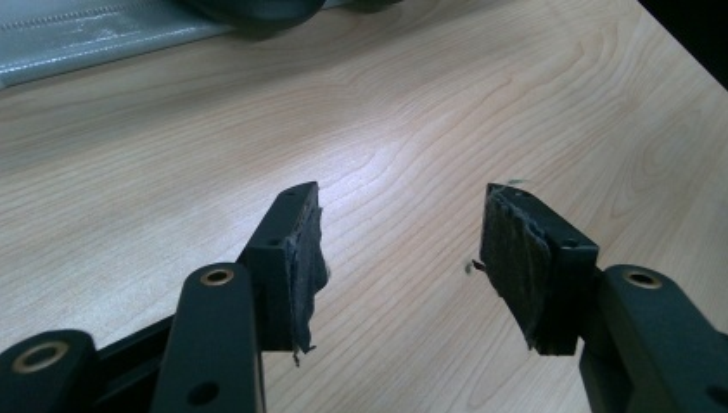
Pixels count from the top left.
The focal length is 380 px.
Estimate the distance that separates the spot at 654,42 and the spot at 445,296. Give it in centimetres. 45.8 cm
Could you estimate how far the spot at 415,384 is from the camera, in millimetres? 169 mm
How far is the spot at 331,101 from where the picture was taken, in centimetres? 22.3 cm
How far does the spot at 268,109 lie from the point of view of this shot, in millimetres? 204 mm
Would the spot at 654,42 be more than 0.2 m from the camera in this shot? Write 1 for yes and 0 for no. 1
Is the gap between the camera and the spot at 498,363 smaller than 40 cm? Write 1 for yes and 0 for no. 1
